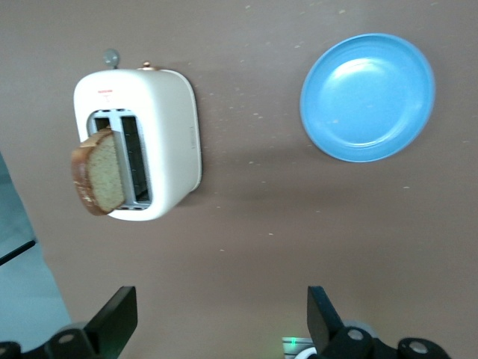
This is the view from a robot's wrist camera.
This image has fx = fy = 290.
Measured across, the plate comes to 20 cm.
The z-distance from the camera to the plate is 47 cm.
